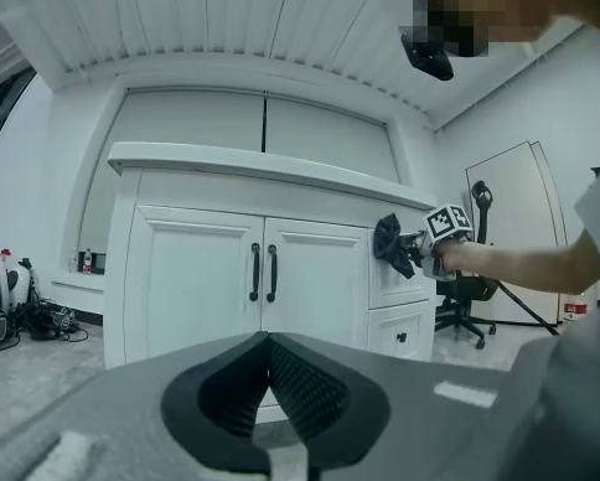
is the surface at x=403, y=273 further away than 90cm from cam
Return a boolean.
False
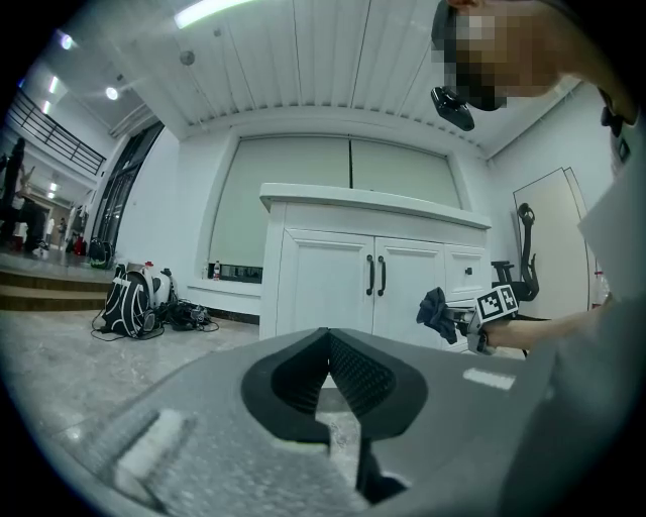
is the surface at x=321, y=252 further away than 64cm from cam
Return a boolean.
False
